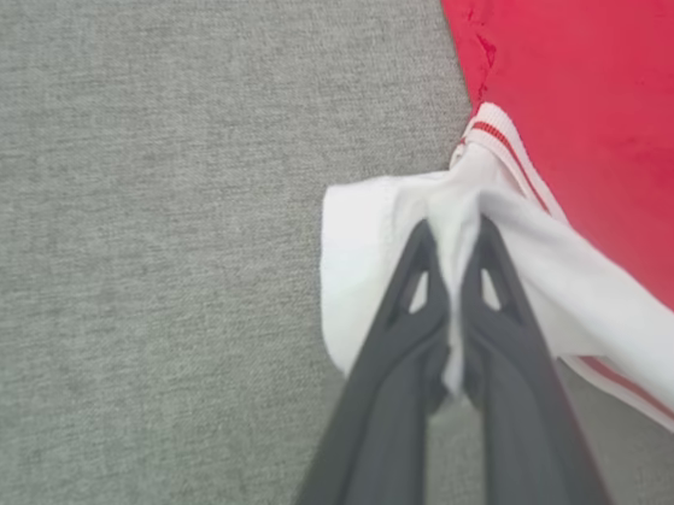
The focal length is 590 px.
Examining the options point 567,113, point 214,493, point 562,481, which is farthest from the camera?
point 567,113

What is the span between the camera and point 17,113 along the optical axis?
0.195 metres

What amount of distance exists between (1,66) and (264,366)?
0.122 metres

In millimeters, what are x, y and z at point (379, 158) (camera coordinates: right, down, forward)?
(13, -31, 192)

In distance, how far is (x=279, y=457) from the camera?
0.576 ft

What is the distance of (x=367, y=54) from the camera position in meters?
0.202

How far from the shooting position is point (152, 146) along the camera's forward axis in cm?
19.2

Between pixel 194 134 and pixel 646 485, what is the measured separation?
17.9 cm

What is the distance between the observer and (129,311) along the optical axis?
0.596 feet

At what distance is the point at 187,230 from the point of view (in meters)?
0.186

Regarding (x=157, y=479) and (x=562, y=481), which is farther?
(x=157, y=479)

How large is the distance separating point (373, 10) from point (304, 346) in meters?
0.119

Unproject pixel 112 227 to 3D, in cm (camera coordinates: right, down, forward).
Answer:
(-6.3, -0.8, 18.6)

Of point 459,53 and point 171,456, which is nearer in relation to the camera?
point 171,456

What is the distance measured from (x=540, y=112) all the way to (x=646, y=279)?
0.068 meters

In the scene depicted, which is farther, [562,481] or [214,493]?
[214,493]

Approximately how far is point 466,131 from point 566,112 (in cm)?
3.9

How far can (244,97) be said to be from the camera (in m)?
0.197

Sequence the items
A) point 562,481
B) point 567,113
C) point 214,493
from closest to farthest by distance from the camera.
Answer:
1. point 562,481
2. point 214,493
3. point 567,113

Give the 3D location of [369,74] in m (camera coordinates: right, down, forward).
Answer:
(0.010, -0.061, 0.200)

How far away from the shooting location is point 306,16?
20.6 centimetres

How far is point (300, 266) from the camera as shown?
185mm

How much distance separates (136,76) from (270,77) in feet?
0.132
